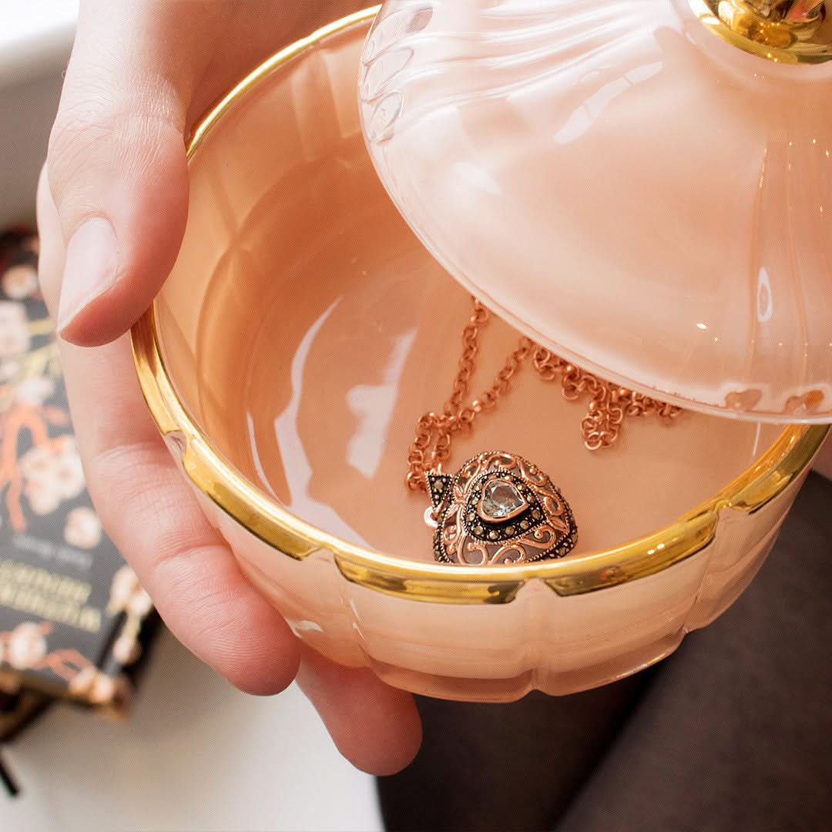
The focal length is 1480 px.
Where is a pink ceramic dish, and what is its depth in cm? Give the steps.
Position in the image: (347, 396)
Endpoints: (193, 211), (662, 655)
Size in pixels = √((662 − 193)² + (655 − 211)²) = 646 px
Physical size ≈ 11.6 cm
Depth = focal length × physical size ÷ size in pixels = 1480 × 11.6 ÷ 646 = 26.6 cm
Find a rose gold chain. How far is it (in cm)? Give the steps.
Position in the image: (547, 368)
Endpoints: (417, 424), (679, 408)
Size in pixels = √((679 − 417)² + (424 − 408)²) = 262 px
Physical size ≈ 5.0 cm
Depth = focal length × physical size ÷ size in pixels = 1480 × 5.0 ÷ 262 = 28.2 cm
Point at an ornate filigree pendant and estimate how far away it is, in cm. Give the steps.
Position in the image: (498, 512)
Endpoints: (428, 509), (573, 522)
Size in pixels = √((573 − 428)² + (522 − 509)²) = 146 px
Physical size ≈ 2.5 cm
Depth = focal length × physical size ÷ size in pixels = 1480 × 2.5 ÷ 146 = 25.3 cm
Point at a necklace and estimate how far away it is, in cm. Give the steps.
Position in the image: (504, 478)
Endpoints: (439, 561), (576, 368)
Size in pixels = √((576 − 439)² + (561 − 368)²) = 237 px
Physical size ≈ 4.2 cm
Depth = focal length × physical size ÷ size in pixels = 1480 × 4.2 ÷ 237 = 26.2 cm
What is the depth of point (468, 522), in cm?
25.2
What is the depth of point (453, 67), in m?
0.220
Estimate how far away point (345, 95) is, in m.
0.284
